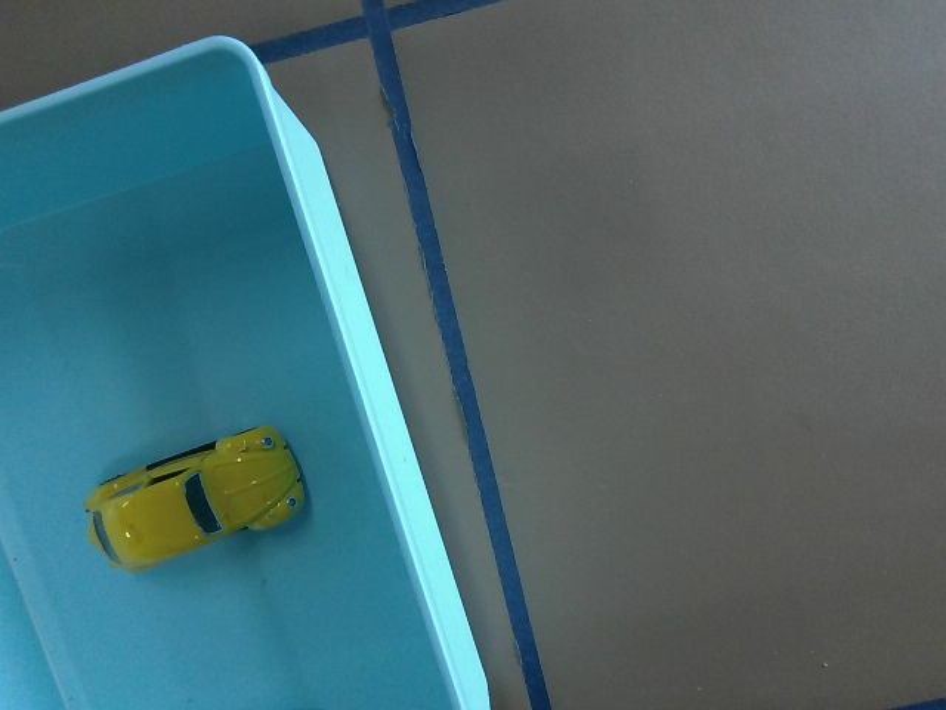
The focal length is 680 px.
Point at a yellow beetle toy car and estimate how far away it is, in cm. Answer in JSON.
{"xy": [192, 499], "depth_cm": 32.0}
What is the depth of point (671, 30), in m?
0.33
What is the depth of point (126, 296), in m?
0.34
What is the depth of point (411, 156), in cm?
33.5
